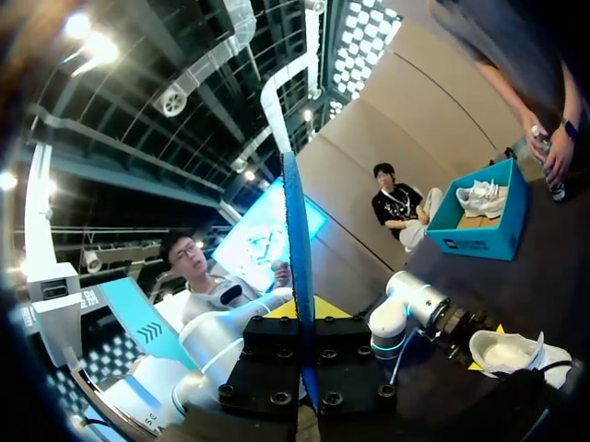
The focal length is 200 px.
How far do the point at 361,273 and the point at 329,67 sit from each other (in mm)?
6312

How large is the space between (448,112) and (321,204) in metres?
1.82

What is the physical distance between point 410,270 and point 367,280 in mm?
1289

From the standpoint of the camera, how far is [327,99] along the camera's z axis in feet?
19.70

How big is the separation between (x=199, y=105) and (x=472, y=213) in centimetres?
623.4

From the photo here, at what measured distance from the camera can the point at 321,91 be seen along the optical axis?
579.9cm

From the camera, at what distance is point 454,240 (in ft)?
1.73

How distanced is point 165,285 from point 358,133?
24.899ft

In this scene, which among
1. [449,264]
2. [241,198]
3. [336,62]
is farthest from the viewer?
[241,198]

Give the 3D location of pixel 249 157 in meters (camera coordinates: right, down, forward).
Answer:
(-2.212, -2.576, 6.745)

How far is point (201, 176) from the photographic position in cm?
599.9

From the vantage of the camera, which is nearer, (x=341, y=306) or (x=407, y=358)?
(x=407, y=358)

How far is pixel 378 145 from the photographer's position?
1.97 meters

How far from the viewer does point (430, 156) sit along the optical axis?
6.348 feet

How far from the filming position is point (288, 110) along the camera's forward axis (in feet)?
20.60

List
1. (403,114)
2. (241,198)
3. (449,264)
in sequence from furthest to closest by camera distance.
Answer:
(241,198)
(403,114)
(449,264)

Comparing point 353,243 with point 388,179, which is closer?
point 388,179

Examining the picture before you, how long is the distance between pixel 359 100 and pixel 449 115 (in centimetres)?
109.6

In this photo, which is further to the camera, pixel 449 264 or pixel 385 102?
pixel 385 102

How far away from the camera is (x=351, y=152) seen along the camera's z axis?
1986 millimetres

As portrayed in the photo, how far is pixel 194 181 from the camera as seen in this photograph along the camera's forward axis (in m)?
5.86

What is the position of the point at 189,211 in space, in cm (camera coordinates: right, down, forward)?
(-426.2, -54.2, 602.3)

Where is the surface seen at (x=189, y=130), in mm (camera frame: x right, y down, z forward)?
(-3528, -2858, 4456)
